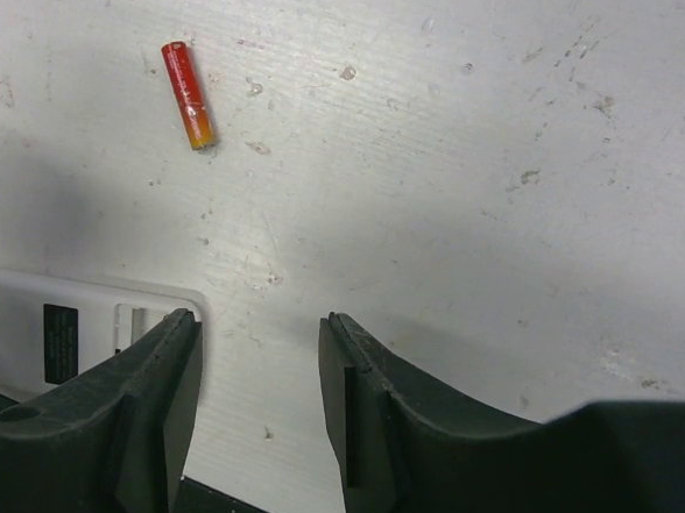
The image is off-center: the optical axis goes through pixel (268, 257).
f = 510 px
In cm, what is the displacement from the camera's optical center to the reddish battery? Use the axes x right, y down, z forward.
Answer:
(-3.2, -6.4, 20.0)
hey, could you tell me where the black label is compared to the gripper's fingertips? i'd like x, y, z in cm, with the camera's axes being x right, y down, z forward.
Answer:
(-8.9, 0.7, 7.1)
